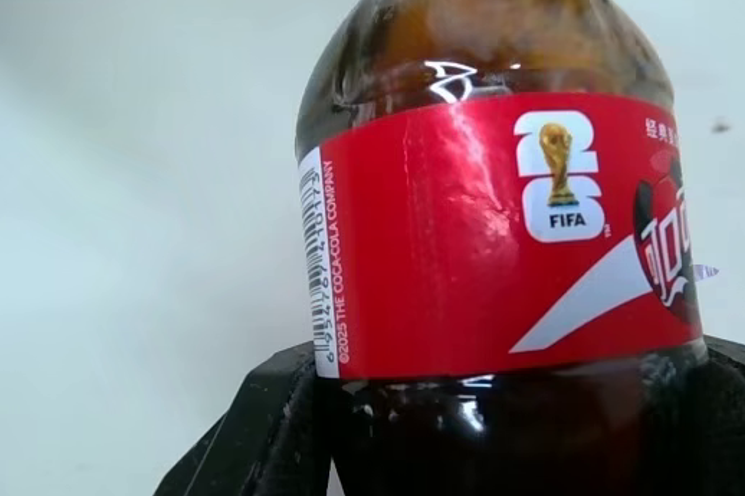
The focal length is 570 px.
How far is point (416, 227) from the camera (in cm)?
7.1
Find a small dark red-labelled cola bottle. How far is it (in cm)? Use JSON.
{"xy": [506, 324], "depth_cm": 6.9}
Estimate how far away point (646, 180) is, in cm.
7.4
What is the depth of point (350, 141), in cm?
7.5
